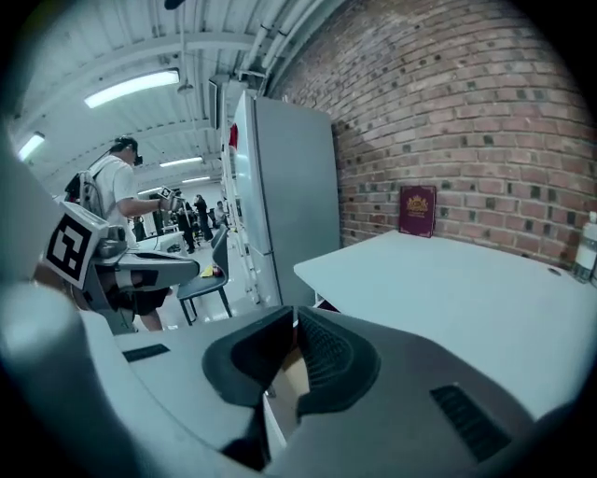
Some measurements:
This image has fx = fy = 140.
By my estimate, the spot at pixel (270, 179) is 649 millimeters from the camera.
From the lens, the spot at pixel (247, 168) is about 628 millimeters away.
Of the pair the spot at pixel (296, 147) and the spot at pixel (341, 154), the one farther out is the spot at pixel (341, 154).
The spot at pixel (242, 124) is at a depth of 568 millimeters.
Behind the spot at pixel (275, 201), at a greater camera distance, sits the spot at pixel (175, 241), by 415 millimeters.
